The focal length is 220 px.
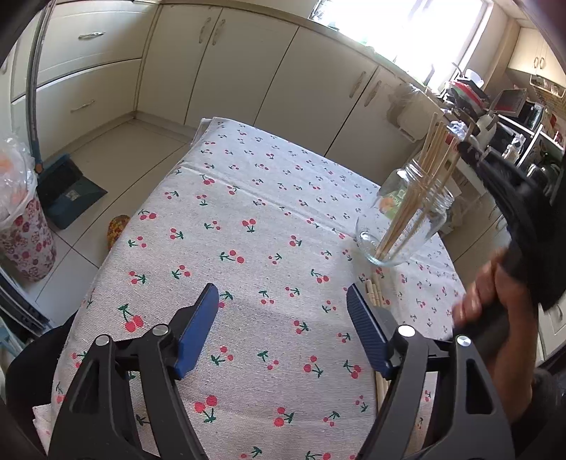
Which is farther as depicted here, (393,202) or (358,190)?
(358,190)

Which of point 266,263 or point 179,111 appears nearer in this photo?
point 266,263

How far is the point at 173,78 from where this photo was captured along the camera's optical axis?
810mm

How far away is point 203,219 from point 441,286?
35.9 centimetres

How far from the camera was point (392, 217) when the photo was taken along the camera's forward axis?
0.210m

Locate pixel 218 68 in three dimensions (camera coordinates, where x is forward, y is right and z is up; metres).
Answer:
(0.777, -0.291, 0.750)

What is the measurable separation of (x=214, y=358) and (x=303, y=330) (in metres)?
0.068

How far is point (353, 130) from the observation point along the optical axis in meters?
0.886

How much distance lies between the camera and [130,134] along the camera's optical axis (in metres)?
0.874

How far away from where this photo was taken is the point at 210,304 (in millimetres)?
100

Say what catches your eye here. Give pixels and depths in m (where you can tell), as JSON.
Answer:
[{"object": "clear glass jar", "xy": [406, 219]}, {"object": "cherry-print cloth", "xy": [247, 212], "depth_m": 0.210}, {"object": "dustpan", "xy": [67, 191]}, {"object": "flowered bin", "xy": [25, 226]}]

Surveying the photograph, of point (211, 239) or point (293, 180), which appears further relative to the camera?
point (293, 180)

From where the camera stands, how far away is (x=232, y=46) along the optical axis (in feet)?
2.293

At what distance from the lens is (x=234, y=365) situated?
11.2 centimetres

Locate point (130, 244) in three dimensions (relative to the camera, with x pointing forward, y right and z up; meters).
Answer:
(0.132, -0.111, -0.011)

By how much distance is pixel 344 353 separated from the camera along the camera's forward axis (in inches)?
5.80

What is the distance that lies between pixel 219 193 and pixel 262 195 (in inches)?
1.98

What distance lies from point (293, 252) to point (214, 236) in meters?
0.073
